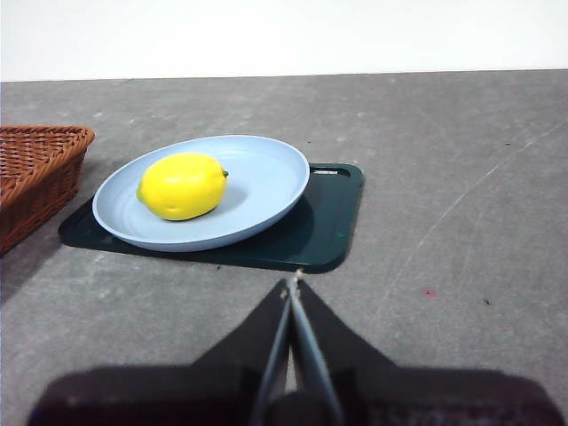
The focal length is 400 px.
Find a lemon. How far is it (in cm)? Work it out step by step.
Location: (182, 186)
Edges: (138, 186), (224, 186)
Size in pixels = 224 - 138 = 86 px
Actual size ≈ 7.5 cm
Distance = focal length × actual size / size in pixels = 400 × 7.5 / 86 = 34.9 cm
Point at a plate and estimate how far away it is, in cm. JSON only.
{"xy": [269, 170], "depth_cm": 41.6}
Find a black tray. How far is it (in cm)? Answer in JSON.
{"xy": [311, 239], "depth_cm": 33.5}
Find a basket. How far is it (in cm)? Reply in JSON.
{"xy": [36, 150], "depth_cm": 45.0}
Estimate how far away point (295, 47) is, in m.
0.733
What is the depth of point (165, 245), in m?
0.307
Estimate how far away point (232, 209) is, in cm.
37.2
